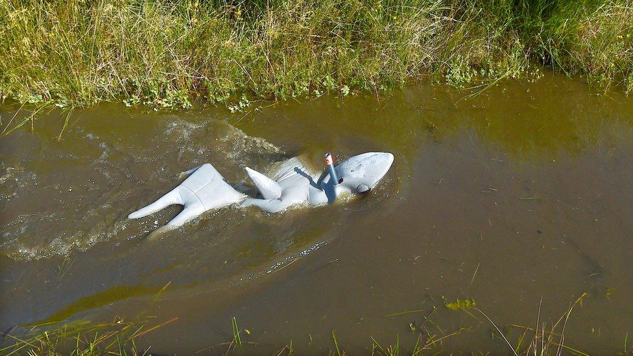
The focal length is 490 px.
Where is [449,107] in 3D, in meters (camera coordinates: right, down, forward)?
(1.40, -0.74, 5.14)

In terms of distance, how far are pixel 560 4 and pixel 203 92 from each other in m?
3.97

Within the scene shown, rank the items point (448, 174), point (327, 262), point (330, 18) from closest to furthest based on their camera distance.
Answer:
point (327, 262) < point (448, 174) < point (330, 18)

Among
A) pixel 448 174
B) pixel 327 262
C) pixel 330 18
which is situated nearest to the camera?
pixel 327 262

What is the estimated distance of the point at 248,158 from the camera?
4527mm

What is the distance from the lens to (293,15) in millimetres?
5102

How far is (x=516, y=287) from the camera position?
3.53 m

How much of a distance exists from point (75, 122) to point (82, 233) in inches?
57.4

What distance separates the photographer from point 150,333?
3.20 m

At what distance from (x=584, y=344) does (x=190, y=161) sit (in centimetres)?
339

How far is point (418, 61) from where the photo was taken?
5309mm

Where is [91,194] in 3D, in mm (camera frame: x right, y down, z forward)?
(-1883, 136, 4090)

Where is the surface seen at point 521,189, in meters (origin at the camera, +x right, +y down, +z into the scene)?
(1.77, 0.10, 4.22)

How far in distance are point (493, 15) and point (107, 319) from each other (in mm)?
4885

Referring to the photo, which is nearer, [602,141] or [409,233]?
[409,233]

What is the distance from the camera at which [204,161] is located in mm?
4438

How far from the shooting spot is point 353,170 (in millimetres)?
4066

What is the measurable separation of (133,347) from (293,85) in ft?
10.0

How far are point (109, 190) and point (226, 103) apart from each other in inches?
60.0

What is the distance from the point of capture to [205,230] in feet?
12.7

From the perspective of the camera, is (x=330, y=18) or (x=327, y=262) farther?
(x=330, y=18)

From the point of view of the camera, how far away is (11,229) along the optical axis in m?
3.79

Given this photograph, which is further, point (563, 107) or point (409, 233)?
point (563, 107)
